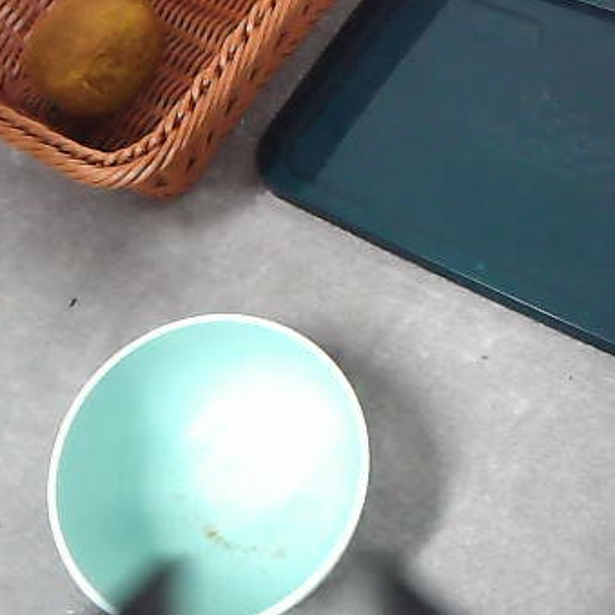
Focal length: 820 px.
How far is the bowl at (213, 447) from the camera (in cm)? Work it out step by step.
Physical size ≈ 10.7 cm
Edges: (174, 566), (266, 320)
Size in the image = √((266 − 174)² + (566 − 320)²) = 263 px
Distance from the camera = focal length × physical size / size in the image = 820 × 10.7 / 263 = 33.4 cm
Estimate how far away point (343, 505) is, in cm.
31.5
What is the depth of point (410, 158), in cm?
38.2
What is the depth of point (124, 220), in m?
0.413
